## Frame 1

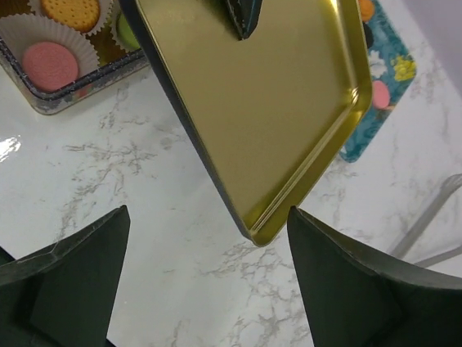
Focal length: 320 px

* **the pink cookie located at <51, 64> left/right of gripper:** left
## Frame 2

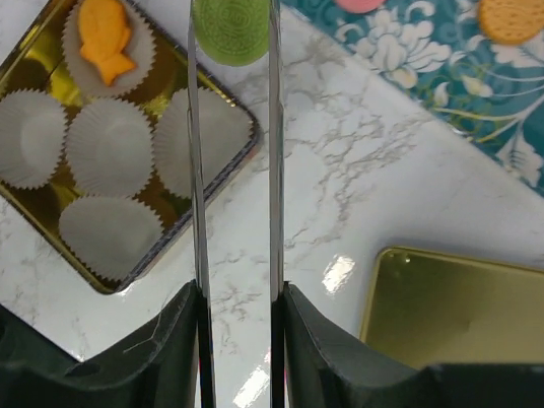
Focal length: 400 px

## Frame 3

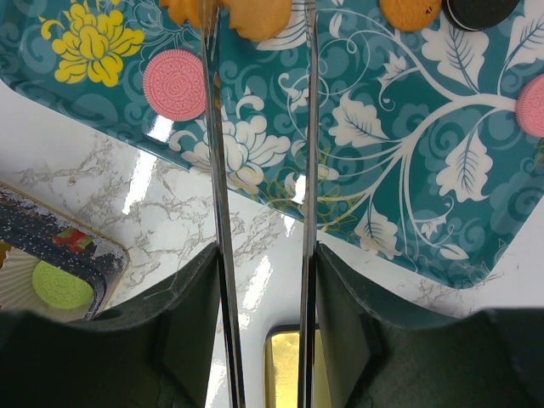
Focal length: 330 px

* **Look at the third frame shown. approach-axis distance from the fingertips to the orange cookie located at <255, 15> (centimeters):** 14
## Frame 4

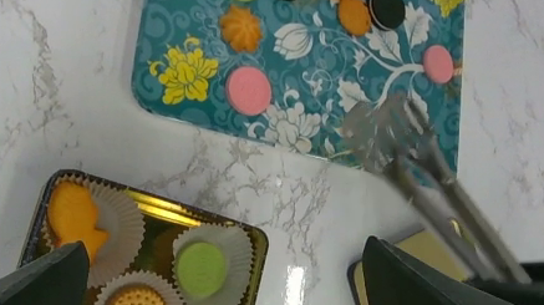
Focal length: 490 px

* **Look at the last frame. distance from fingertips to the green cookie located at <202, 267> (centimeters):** 25
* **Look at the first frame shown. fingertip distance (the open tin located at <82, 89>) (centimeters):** 18
